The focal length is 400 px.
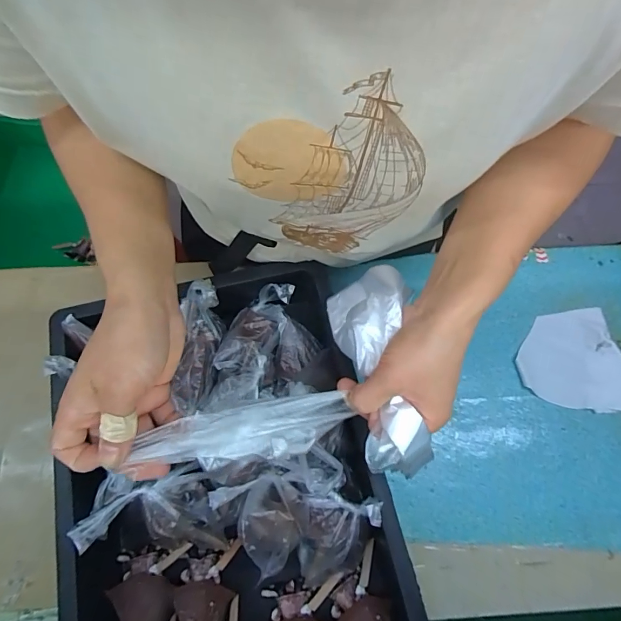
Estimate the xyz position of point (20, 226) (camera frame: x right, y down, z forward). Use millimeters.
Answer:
(-603, -175, 828)

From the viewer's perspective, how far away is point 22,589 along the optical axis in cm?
43.0

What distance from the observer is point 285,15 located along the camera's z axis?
0.167 m

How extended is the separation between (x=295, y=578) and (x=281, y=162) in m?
0.414

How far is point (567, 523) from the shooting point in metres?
0.467

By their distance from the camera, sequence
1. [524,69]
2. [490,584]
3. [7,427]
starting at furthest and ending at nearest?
[7,427], [490,584], [524,69]

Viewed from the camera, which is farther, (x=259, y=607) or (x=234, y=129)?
(x=259, y=607)

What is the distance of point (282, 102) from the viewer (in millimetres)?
203

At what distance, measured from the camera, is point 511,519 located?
46.7cm

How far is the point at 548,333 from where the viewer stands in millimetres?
539

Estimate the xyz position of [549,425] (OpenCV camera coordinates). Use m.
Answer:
(0.303, 0.146, 0.506)

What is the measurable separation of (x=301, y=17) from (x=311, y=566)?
464mm

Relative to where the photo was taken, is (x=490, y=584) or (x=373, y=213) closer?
(x=373, y=213)

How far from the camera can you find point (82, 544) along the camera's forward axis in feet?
1.166

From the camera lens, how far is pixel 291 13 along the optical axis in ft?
0.545

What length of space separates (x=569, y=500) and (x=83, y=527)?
1.734ft

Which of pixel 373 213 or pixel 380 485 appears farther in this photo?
pixel 380 485

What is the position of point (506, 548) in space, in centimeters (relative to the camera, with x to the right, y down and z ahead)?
(22.5, 27.4, 45.9)

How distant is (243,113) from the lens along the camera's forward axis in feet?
0.686

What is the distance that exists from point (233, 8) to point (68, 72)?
0.113 metres

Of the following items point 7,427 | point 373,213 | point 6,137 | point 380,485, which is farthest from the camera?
point 6,137

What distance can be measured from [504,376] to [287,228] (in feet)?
1.196

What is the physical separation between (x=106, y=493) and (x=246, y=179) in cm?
35.1
